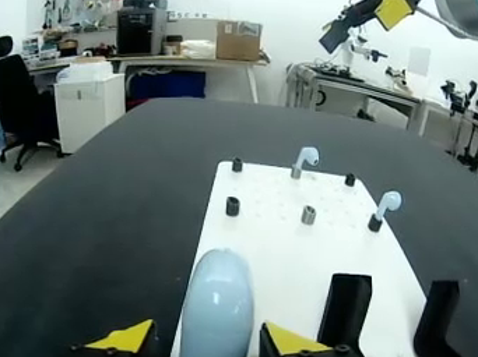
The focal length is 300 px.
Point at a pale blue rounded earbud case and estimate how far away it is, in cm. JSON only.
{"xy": [215, 322], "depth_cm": 8.4}
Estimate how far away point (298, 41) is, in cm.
248.8
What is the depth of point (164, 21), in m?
2.299
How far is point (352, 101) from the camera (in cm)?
274.0
